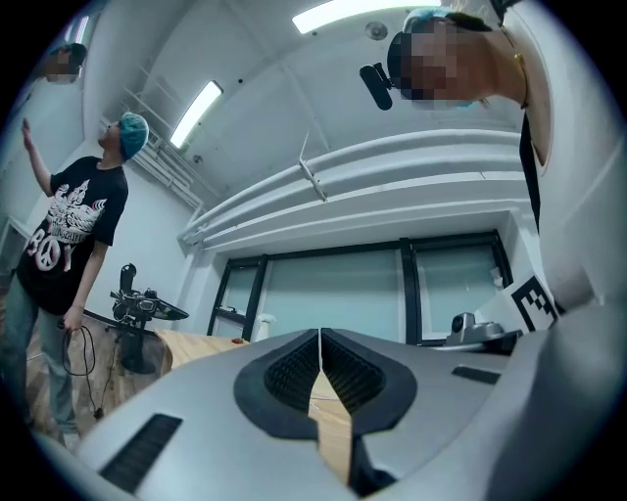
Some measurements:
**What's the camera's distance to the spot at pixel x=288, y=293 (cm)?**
157.7 centimetres

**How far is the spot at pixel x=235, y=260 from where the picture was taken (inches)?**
88.4 inches

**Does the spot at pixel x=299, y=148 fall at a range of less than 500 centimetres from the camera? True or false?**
True

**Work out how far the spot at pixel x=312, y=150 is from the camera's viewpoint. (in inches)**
74.4 inches

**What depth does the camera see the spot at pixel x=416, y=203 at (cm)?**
103.1 centimetres

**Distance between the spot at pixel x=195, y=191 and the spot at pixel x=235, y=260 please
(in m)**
1.793 metres

